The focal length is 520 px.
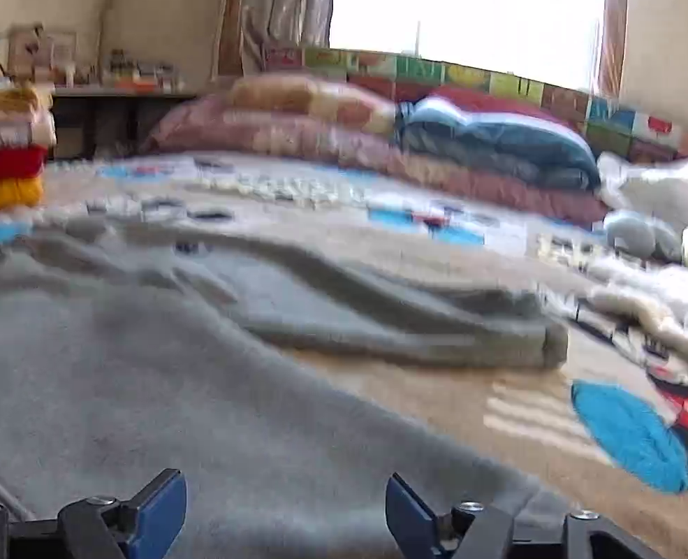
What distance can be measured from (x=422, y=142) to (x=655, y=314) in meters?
0.987

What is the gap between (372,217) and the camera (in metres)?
0.781

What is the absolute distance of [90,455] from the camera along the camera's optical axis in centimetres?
18.5

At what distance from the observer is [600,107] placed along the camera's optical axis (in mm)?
1559

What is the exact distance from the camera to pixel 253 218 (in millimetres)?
654

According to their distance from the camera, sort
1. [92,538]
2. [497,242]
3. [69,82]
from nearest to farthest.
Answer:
[92,538], [497,242], [69,82]

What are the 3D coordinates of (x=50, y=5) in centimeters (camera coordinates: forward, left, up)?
(184.1, 124.5, 129.7)

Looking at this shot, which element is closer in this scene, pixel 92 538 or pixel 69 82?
pixel 92 538

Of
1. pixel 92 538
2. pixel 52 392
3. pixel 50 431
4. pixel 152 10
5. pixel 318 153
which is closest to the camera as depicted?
pixel 92 538

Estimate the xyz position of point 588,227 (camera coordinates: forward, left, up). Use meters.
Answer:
(1.179, -0.598, 0.143)

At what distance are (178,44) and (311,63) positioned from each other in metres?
0.688

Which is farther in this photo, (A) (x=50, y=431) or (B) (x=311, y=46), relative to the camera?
(B) (x=311, y=46)

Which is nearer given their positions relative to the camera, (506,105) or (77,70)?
(506,105)

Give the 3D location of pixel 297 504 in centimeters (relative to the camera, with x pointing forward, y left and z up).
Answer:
(17.8, 1.6, -8.2)

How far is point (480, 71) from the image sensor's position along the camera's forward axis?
1.673m

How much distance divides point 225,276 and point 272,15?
172.5cm

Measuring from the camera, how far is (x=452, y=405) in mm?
282

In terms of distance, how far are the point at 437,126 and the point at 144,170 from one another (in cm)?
76.7

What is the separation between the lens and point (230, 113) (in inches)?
62.69

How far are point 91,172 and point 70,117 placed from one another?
1503 mm

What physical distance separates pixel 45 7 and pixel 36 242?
2.150m

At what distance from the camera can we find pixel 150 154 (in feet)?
5.436

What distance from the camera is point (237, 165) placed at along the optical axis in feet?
4.029
